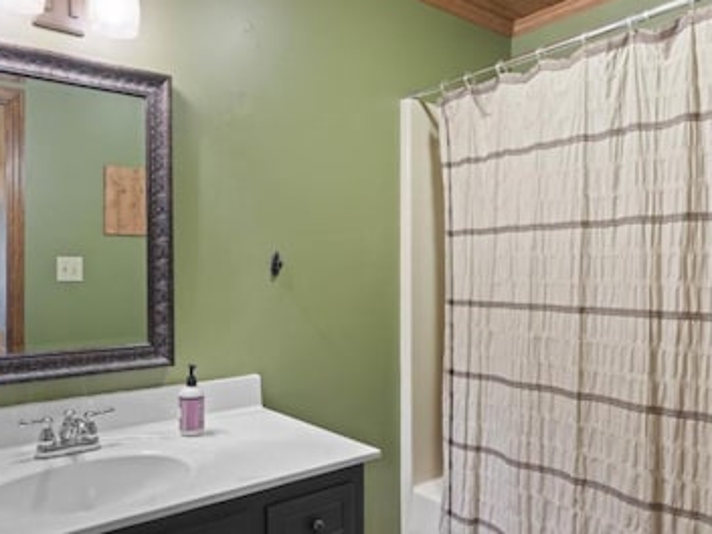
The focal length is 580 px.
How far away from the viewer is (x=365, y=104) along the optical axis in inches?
88.3

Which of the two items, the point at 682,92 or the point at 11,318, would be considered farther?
the point at 682,92

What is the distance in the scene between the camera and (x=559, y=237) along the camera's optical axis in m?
1.92

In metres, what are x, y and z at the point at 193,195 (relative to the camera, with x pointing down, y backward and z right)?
(-0.22, -1.73, -0.51)

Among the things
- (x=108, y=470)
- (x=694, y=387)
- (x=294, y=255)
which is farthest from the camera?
(x=294, y=255)

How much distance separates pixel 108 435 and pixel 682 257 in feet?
5.29

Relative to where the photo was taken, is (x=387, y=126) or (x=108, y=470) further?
(x=387, y=126)

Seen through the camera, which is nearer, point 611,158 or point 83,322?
point 83,322

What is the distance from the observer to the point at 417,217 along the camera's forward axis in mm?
2349

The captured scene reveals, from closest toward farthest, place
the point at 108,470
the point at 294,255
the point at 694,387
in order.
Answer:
the point at 108,470 → the point at 694,387 → the point at 294,255

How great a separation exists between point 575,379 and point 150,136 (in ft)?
4.86

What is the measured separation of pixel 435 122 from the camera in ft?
7.85

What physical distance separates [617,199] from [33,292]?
1664mm

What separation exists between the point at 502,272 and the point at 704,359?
0.66 m

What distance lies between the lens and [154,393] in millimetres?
1606

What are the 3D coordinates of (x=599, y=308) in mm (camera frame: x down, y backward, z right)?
(128, -1817, 719)

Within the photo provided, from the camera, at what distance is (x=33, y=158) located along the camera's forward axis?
4.73 feet

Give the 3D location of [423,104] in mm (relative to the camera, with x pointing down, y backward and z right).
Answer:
(-649, -2377, 256)

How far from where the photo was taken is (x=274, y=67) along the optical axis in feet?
6.43

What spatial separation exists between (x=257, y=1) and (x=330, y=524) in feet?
5.33

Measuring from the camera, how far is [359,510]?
1.43 metres

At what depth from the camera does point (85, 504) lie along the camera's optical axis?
131 cm

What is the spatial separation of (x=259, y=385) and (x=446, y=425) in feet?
2.61
